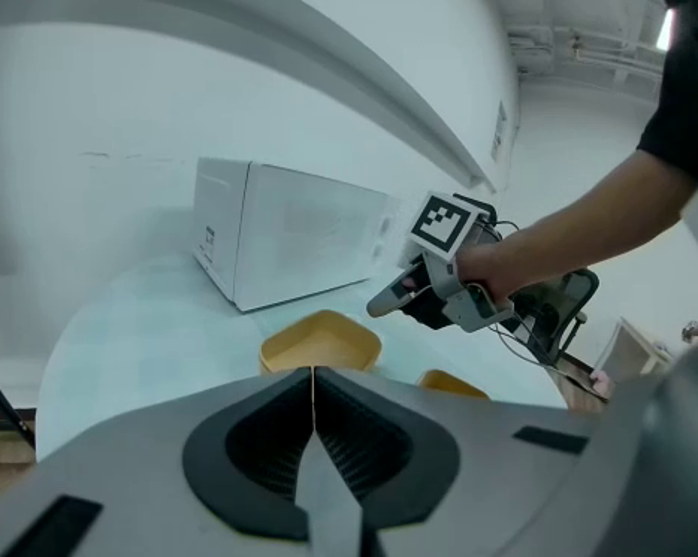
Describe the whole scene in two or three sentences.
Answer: A white box-shaped appliance and yellow containers sit on a pale tabletop against a white wall. On the right, a person's arm reaches in holding a grey handheld device with a black-and-white square marker on it. The camera's own gripper fills the bottom of the view.
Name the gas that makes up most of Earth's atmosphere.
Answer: Nitrogen
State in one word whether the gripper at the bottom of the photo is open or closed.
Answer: Closed
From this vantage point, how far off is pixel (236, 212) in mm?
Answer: 308 mm
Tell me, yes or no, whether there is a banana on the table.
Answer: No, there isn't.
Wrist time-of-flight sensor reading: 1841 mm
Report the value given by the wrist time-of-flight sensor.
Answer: The wrist time-of-flight sensor reads 1841 mm.
